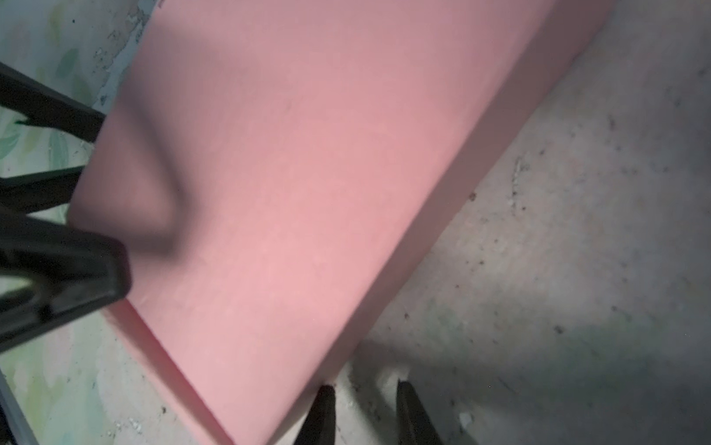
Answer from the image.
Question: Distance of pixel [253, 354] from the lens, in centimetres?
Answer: 7.3 cm

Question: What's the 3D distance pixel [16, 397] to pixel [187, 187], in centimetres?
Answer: 24.0 cm

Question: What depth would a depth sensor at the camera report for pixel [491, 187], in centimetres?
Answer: 9.2 cm

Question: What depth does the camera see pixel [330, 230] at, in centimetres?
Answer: 6.8 cm

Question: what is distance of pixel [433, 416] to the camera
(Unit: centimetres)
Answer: 9.4 cm

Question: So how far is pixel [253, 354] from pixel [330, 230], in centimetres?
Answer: 3.5 cm

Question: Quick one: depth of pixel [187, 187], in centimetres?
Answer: 8.6 cm

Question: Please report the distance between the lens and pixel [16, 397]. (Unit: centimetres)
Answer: 19.8 cm

